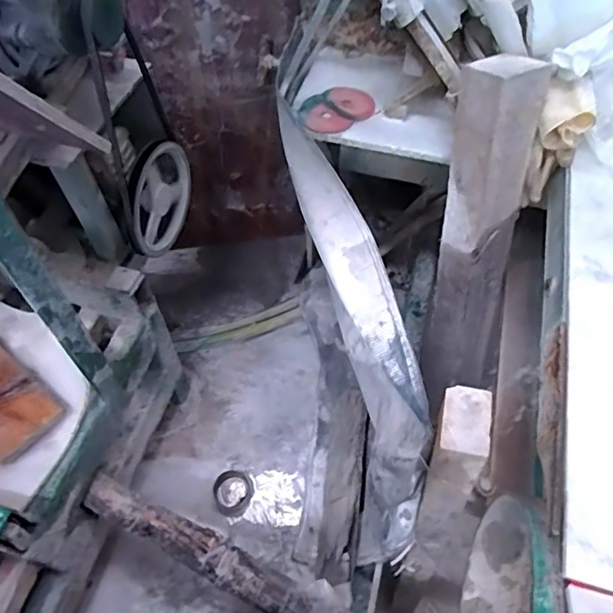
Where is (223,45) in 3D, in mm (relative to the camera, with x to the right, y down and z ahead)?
(-157, -494, 1006)

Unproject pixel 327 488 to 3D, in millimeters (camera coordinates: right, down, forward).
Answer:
(48, 414, 1207)

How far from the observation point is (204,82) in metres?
1.074

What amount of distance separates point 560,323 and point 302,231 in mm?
985

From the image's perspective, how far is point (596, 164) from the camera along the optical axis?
2.361ft

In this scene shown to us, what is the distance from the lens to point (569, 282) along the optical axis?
0.617m

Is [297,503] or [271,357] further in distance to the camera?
[271,357]

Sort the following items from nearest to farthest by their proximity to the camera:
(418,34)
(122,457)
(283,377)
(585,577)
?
1. (585,577)
2. (418,34)
3. (122,457)
4. (283,377)

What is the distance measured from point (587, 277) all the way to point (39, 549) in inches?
34.19

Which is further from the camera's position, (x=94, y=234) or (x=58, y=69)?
(x=94, y=234)

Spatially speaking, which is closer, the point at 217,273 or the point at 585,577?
the point at 585,577

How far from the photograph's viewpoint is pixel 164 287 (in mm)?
1457

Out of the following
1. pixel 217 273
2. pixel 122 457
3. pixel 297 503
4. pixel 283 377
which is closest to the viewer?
pixel 122 457

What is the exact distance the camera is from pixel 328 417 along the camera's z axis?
4.244 ft

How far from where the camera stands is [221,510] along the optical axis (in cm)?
117.5

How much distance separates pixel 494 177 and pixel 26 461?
32.34 inches

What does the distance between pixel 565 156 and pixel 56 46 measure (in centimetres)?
69.0

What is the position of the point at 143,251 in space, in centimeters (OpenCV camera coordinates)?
(-28.9, -9.8, 94.2)

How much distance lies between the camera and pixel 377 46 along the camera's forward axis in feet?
3.103

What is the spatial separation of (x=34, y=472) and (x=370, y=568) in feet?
1.905

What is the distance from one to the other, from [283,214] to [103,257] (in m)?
0.616

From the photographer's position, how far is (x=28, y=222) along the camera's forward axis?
2.777ft

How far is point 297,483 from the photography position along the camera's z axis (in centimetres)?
120.5
